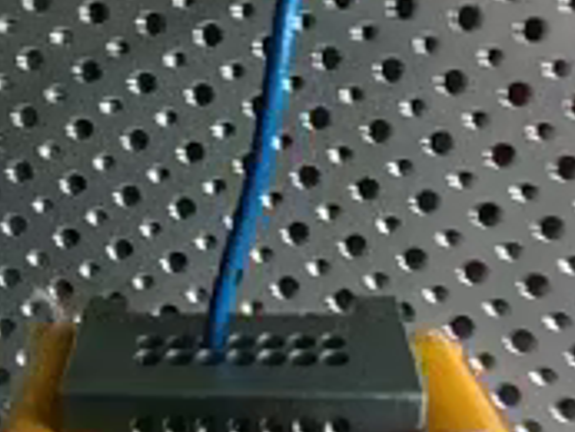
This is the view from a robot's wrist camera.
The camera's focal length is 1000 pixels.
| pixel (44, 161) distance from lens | 0.35 m |
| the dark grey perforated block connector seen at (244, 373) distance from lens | 0.11 m |
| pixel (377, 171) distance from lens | 0.33 m |
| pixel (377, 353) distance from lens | 0.12 m |
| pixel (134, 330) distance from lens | 0.12 m |
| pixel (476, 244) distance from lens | 0.33 m |
